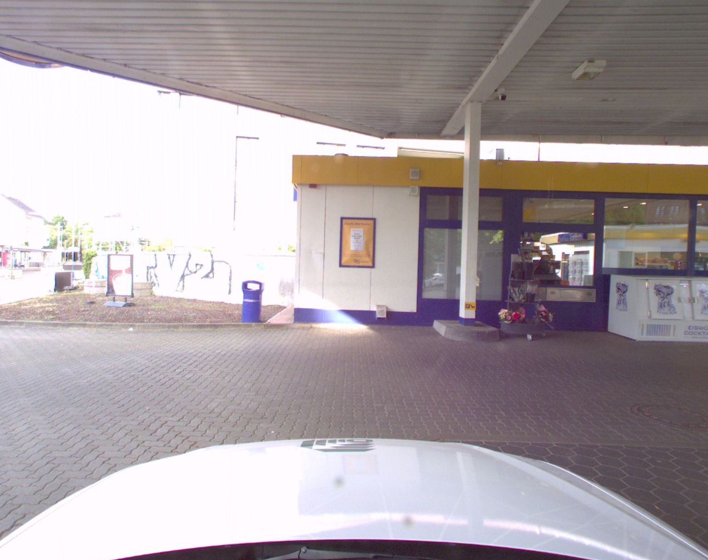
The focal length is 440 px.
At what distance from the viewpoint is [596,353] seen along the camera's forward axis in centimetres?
737

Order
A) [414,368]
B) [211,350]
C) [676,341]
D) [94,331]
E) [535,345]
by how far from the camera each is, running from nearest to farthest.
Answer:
1. [414,368]
2. [211,350]
3. [535,345]
4. [676,341]
5. [94,331]

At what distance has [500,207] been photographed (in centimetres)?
948

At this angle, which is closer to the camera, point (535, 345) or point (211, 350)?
point (211, 350)

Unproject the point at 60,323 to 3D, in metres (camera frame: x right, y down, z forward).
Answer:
(-6.67, 0.97, 9.65)

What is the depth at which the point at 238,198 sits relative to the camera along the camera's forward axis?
3920cm

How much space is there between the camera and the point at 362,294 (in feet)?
30.8

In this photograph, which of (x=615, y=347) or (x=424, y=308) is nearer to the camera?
(x=615, y=347)

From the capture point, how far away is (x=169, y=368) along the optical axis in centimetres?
609

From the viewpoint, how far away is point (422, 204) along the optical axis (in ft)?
30.7

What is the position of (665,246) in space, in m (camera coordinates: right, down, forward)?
(9.76, -1.05, 14.42)

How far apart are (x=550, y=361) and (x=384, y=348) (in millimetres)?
2479

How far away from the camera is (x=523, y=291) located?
8.63 meters

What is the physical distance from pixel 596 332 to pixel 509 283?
2356 millimetres

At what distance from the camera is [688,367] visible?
669cm

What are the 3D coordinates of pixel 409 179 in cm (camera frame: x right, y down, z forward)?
(113, -208, 919)

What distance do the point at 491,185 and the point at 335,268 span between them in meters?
3.67

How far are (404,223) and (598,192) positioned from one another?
13.4 feet

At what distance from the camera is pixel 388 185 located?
9.25 metres

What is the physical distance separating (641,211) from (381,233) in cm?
749

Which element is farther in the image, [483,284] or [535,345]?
[483,284]

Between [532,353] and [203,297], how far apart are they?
12687mm

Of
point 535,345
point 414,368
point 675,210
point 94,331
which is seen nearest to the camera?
point 414,368
